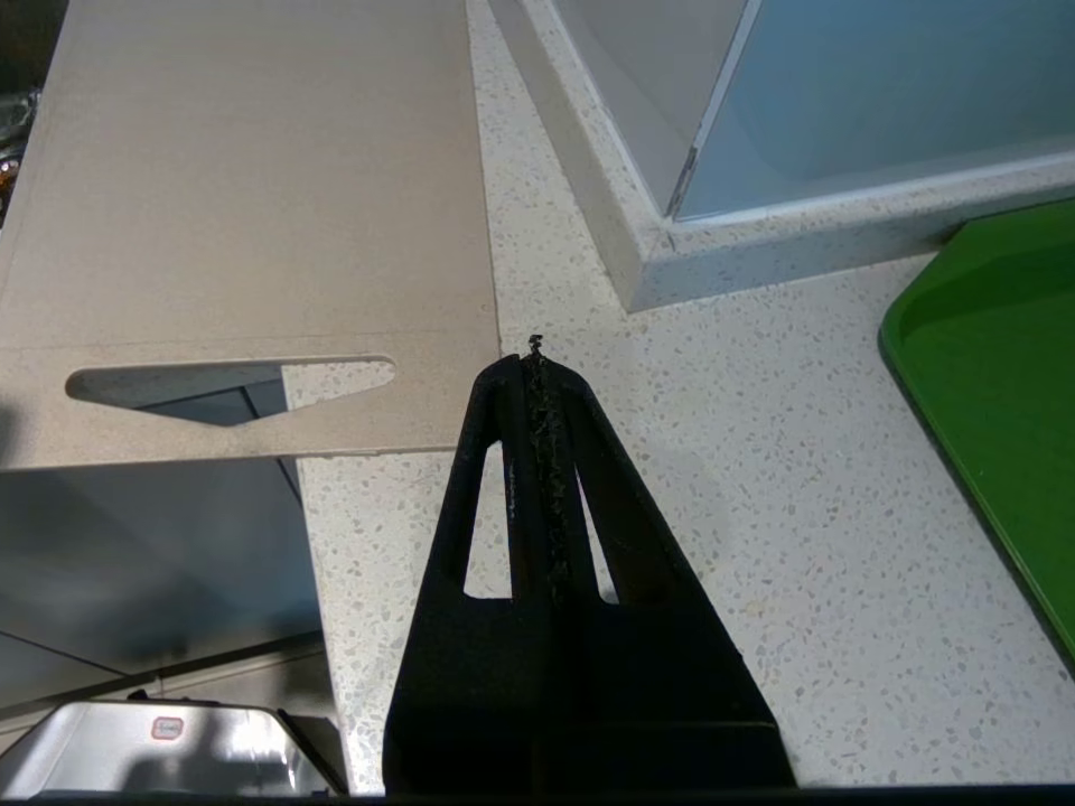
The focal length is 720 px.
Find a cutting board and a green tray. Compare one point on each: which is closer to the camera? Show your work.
Cutting board: at (246, 202), depth ≈ 39.0 cm
Green tray: at (1063, 425), depth ≈ 34.0 cm
Comparison: 34.0 < 39.0
Answer: green tray
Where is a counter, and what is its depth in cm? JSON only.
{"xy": [748, 539], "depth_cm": 31.1}
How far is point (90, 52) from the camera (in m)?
0.441
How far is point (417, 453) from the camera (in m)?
0.329
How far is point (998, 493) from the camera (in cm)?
32.1
